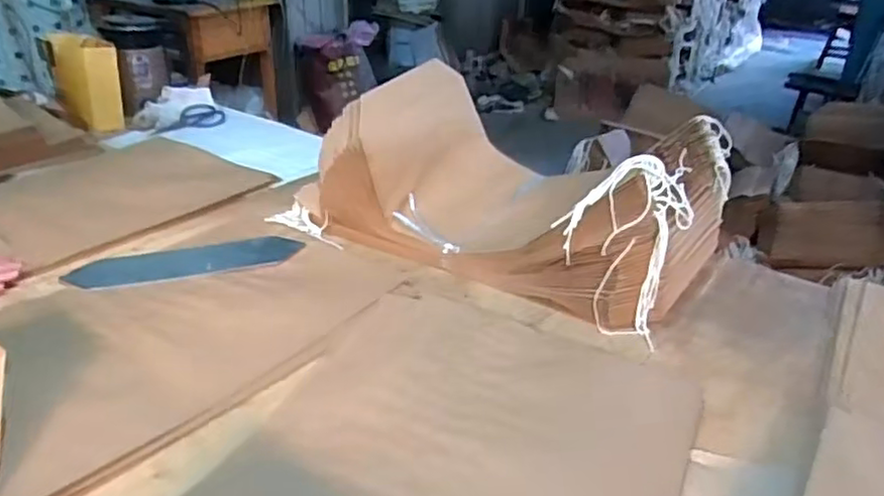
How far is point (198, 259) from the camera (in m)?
1.028
